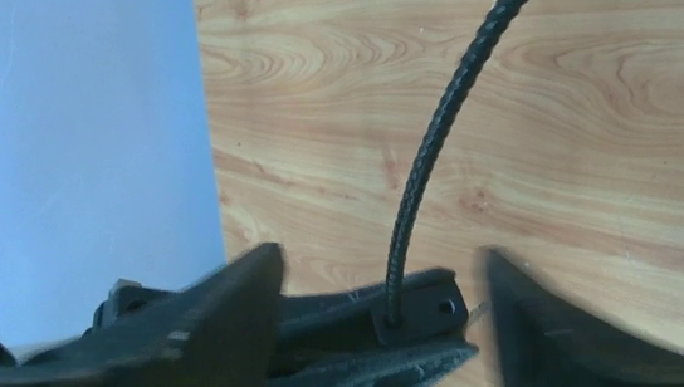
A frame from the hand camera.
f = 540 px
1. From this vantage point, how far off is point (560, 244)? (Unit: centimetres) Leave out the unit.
33.9
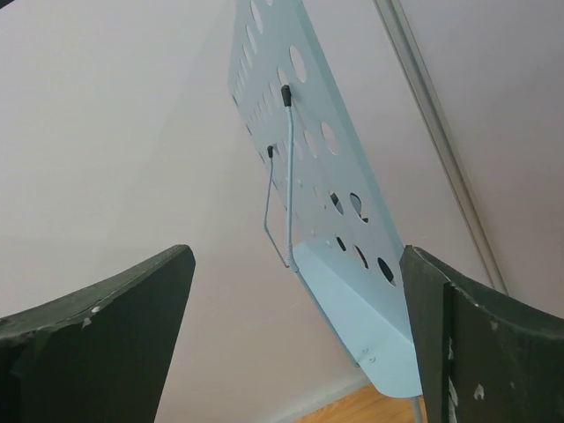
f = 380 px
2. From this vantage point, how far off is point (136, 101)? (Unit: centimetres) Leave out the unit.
65.9
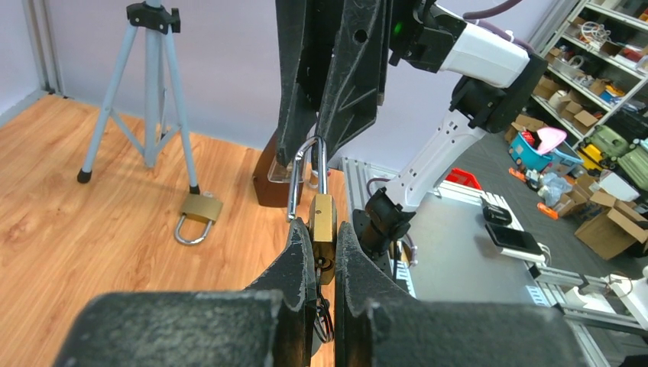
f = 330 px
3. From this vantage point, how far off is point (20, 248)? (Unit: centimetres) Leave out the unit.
47.4
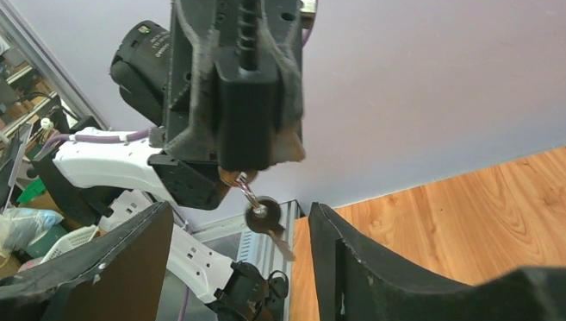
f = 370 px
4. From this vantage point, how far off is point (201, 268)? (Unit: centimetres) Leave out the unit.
51.1
